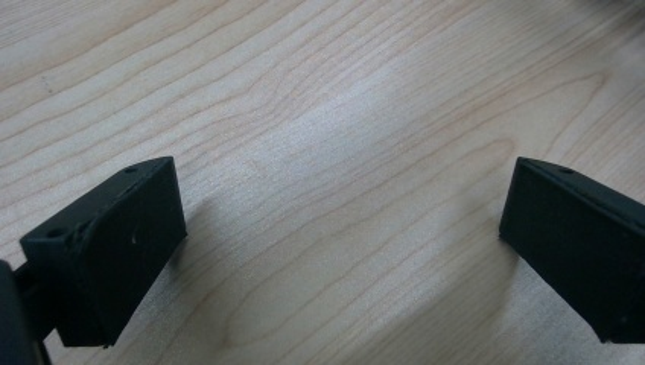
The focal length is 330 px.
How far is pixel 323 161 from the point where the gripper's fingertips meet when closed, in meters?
0.013

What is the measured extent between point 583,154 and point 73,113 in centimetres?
19.3

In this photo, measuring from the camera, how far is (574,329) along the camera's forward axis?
0.101 meters

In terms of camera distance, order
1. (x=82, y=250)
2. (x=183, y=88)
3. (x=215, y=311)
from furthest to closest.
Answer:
(x=183, y=88) > (x=215, y=311) > (x=82, y=250)

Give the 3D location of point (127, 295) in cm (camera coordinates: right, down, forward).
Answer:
(-3.9, 2.3, 6.6)

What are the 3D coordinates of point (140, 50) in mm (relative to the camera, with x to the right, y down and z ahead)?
(-74, -54, 133)

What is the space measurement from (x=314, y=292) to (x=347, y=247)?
0.060 ft

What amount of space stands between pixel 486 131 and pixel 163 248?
0.382 feet

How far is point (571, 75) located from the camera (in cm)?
13.5

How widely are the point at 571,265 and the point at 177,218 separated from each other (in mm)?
95

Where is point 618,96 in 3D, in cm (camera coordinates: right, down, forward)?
(11.9, -3.5, 13.2)

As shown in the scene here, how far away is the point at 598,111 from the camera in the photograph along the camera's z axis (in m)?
0.129

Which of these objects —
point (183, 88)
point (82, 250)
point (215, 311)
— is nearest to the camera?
point (82, 250)

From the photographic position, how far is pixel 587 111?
129 millimetres

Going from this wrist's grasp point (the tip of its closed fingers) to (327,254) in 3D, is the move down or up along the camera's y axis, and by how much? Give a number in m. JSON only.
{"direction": "down", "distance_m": 0.028}

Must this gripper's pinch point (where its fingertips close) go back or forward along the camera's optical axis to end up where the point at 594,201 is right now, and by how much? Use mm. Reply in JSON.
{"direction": "back", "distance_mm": 40}

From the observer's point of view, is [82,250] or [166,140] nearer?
[82,250]

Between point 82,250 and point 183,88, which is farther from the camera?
point 183,88

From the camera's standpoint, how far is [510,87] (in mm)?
132

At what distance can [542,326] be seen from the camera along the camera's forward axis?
10.3cm

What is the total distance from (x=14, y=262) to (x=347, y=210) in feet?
0.357

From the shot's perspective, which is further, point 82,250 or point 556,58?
point 556,58

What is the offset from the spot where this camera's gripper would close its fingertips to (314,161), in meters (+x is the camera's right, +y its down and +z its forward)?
(-0.008, -0.003, 0.012)

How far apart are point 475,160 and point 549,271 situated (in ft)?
0.169

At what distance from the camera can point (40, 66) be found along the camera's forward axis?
0.130 meters

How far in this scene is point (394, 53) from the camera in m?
0.136

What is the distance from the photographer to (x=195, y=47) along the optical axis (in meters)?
0.135
